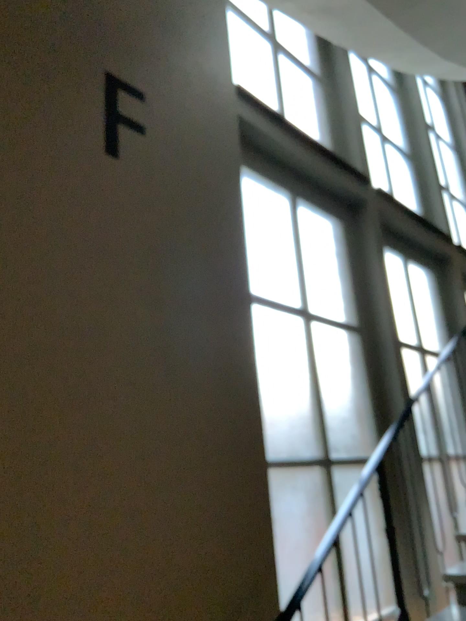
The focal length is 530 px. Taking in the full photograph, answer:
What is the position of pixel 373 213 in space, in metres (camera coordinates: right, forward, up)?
(1.12, 4.17, 0.71)

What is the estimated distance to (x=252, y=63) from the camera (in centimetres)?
364

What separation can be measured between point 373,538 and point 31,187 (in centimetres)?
209

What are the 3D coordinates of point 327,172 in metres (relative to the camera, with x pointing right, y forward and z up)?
(0.68, 3.74, 0.93)

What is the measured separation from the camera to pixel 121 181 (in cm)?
207

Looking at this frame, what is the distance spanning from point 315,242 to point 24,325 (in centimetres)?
249

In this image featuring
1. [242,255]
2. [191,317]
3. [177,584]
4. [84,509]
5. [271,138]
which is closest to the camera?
[84,509]

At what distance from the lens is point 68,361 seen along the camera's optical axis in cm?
168

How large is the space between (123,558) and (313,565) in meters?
0.73

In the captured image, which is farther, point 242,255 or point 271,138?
point 271,138

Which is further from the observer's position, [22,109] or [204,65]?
[204,65]

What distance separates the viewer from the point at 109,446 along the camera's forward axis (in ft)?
5.59

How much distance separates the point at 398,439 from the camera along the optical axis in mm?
3295

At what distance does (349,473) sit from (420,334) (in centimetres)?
173

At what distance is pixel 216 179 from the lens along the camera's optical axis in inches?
99.9

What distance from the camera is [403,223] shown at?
460cm

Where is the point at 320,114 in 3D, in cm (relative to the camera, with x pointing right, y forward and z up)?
(73, 438, 157)

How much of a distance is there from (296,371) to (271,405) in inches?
11.7

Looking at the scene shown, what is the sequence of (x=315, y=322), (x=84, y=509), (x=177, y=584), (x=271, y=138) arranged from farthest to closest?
(x=315, y=322) > (x=271, y=138) > (x=177, y=584) > (x=84, y=509)

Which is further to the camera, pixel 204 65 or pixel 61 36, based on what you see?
pixel 204 65

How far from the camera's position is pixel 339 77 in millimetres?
4285

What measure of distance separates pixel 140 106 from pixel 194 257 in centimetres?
69

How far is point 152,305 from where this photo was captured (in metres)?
2.02
